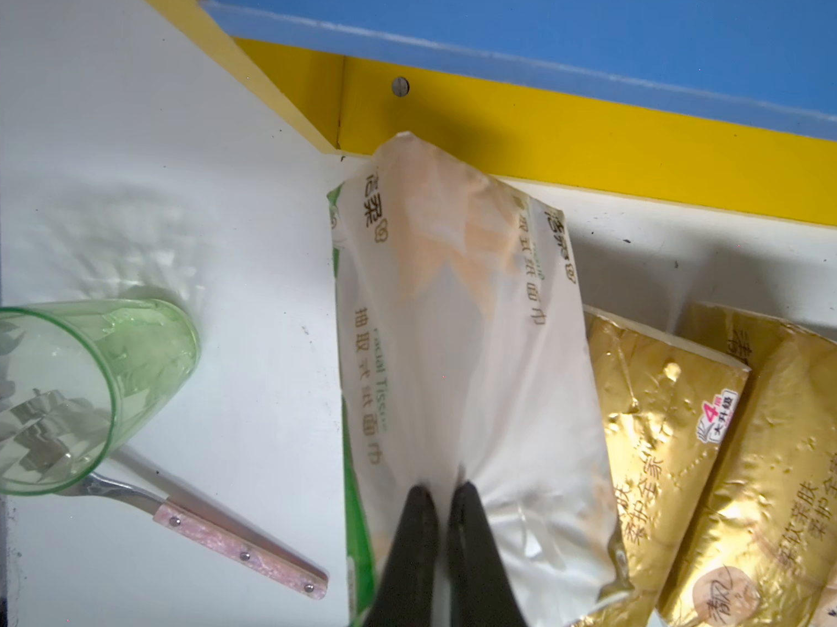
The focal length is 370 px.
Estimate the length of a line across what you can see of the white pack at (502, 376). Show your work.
Physical size ~ 8.4 cm
Edge pixels: (346, 403), (590, 361)
Size in the image = sqrt((590 - 346)**2 + (403 - 361)**2) = 248 px
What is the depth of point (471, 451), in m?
0.091
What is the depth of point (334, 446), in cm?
24.0
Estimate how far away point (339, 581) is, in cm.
25.4
